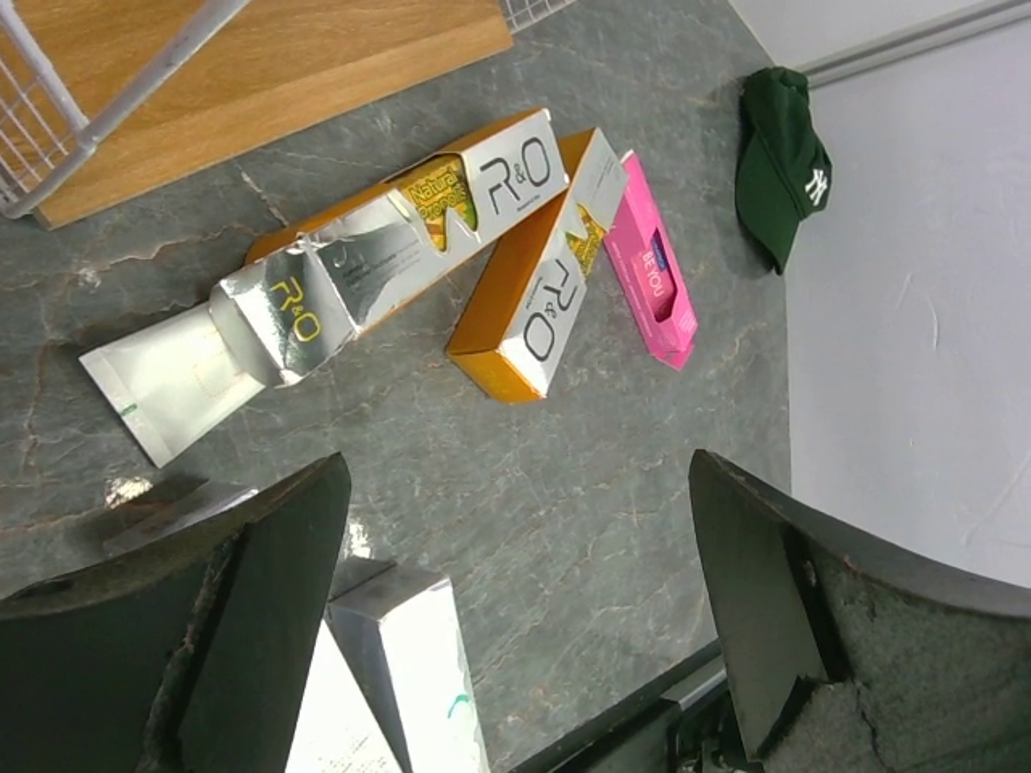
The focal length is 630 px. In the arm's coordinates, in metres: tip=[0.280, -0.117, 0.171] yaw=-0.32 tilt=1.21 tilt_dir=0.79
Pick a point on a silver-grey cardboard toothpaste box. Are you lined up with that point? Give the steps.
Silver-grey cardboard toothpaste box: at (395, 624)
Where the gripper would land if lowered straight down: (213, 468)
Offset right in the picture ≈ 0.067 m
Offset up in the picture ≈ -0.067 m
Picture right, in the arm's axes = (cos(yaw), sin(yaw)) = (cos(-0.32), sin(-0.32)) = (0.949, -0.315)
Picture up, in the arm's axes = (-sin(yaw), cos(yaw)) = (0.315, 0.949)
Move = offset right · picture right + offset up · picture up = 0.067 · (0.949, -0.315) + (-0.067) · (0.315, 0.949) = (0.042, -0.085) m
New position = tip + move = (0.280, -0.117) + (0.042, -0.085) = (0.322, -0.202) m
Distance to move = √(0.042² + (-0.085)²) = 0.095 m
Lined up (within 0.02 m)? 0.095 ≥ 0.02, so no
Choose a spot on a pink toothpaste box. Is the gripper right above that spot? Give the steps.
Pink toothpaste box: at (638, 245)
Where the gripper would land if lowered straight down: (213, 468)
Offset right in the picture ≈ 0.292 m
Offset up in the picture ≈ 0.164 m
Picture right, in the arm's axes = (cos(yaw), sin(yaw)) = (cos(-0.32), sin(-0.32)) = (0.949, -0.315)
Picture up, in the arm's axes = (-sin(yaw), cos(yaw)) = (0.315, 0.949)
Move = offset right · picture right + offset up · picture up = 0.292 · (0.949, -0.315) + 0.164 · (0.315, 0.949) = (0.329, 0.064) m
New position = tip + move = (0.280, -0.117) + (0.329, 0.064) = (0.609, -0.053) m
Distance to move = √(0.329² + 0.064²) = 0.335 m
Lined up (within 0.02 m)? 0.335 ≥ 0.02, so no
